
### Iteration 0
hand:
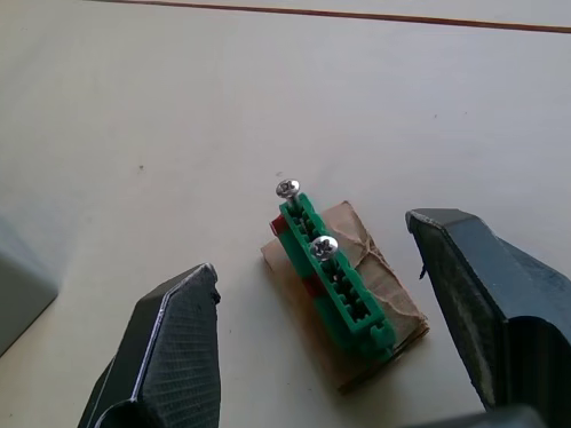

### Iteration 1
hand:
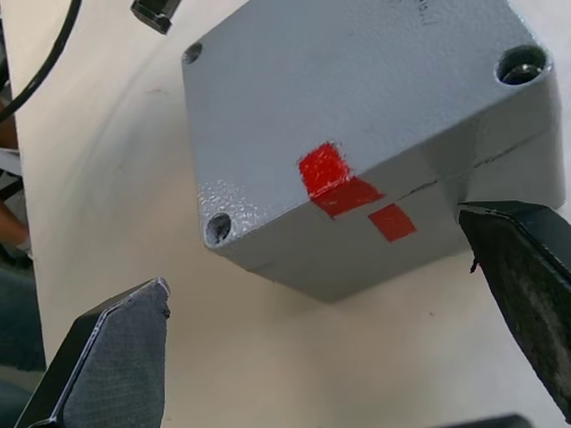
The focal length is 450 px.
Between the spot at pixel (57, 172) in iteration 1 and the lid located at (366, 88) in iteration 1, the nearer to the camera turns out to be the lid located at (366, 88) in iteration 1.
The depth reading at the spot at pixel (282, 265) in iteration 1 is 125 mm.
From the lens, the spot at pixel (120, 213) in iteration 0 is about 177 mm away.
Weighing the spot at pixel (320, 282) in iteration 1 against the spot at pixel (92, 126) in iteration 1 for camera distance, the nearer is the spot at pixel (320, 282) in iteration 1.
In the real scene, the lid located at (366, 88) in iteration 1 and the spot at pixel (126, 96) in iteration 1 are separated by 241 mm, point to point.
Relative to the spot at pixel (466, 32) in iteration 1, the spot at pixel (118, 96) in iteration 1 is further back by 214 mm.
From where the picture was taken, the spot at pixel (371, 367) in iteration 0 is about 113 mm away.
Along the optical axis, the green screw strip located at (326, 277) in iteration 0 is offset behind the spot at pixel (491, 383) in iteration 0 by 40 mm.
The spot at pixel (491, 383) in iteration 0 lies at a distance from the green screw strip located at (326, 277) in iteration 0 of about 47 mm.
